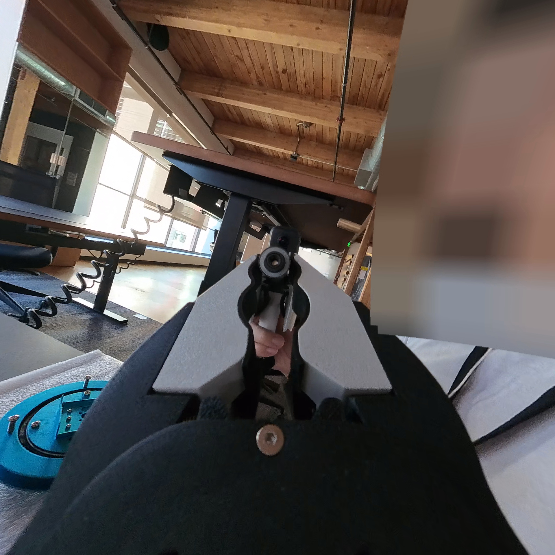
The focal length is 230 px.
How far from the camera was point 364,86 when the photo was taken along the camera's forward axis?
10.039 feet

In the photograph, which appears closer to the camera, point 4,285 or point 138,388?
point 138,388

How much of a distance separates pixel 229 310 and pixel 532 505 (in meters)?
0.24

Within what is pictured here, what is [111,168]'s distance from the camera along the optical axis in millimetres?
3713

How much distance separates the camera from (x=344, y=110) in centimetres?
344.4

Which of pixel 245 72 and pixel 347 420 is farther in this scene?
pixel 245 72

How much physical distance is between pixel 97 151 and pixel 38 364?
368.8 centimetres

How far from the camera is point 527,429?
0.18 meters

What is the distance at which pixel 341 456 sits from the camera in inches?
1.87

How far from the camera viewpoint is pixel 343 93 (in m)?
2.52

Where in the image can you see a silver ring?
(274,262)

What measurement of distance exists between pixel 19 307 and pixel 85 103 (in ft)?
8.56

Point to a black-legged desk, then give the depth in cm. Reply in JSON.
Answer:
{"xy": [240, 180], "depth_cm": 68.5}

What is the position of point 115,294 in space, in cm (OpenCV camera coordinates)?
(-179.2, 18.7, 257.6)

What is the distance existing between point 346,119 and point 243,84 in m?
1.77

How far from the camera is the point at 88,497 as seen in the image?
1.68 inches

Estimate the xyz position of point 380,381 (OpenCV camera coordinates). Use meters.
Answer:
(0.029, 0.029, 0.065)

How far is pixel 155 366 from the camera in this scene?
70 mm

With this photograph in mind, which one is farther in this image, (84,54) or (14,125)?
(84,54)
